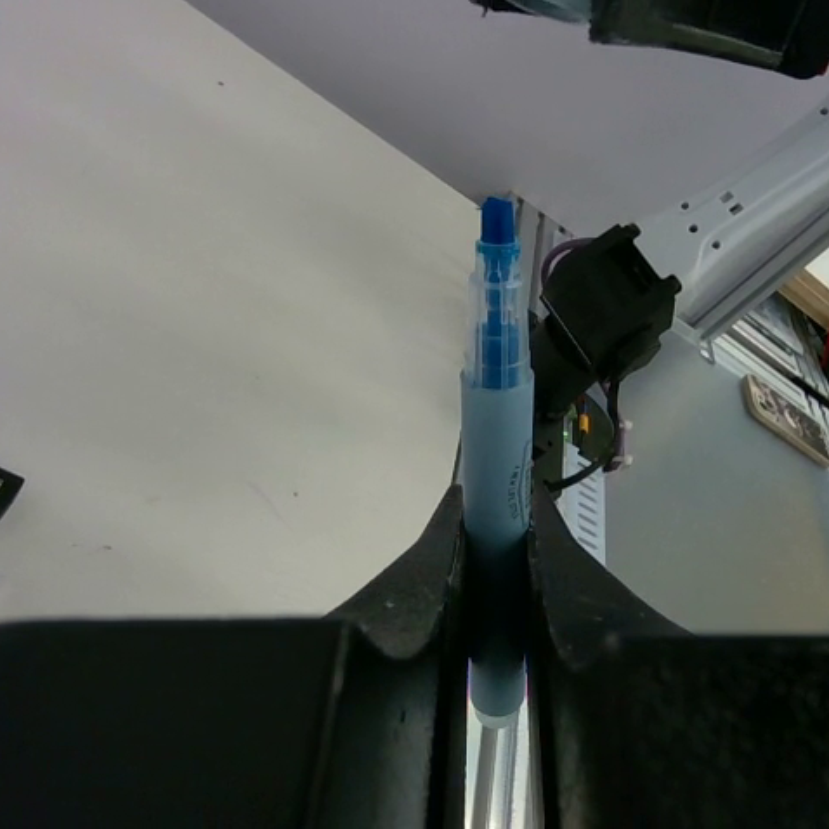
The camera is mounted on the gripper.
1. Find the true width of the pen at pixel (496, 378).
~1.1 cm
